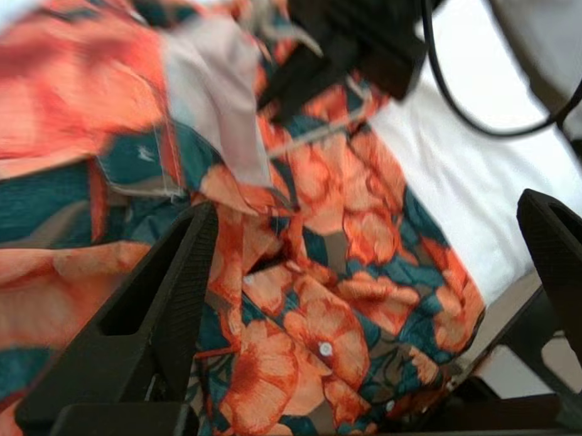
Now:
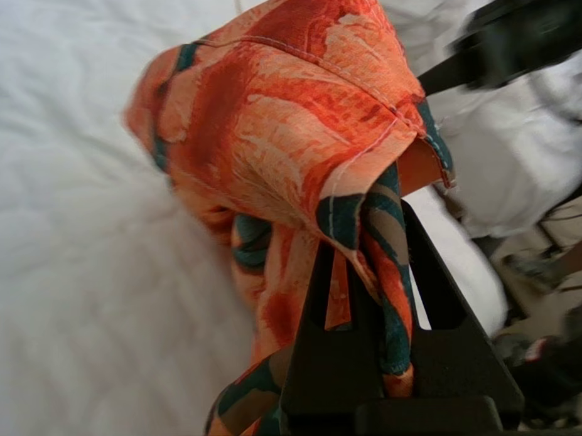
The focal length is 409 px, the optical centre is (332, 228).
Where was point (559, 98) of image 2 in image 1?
out of view
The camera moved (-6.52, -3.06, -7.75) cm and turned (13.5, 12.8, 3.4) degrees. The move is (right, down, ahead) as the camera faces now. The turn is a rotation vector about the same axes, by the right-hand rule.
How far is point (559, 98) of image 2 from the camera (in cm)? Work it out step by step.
In image 1: out of view, so can't triangulate
Depth by eye ≈ 119.5 cm
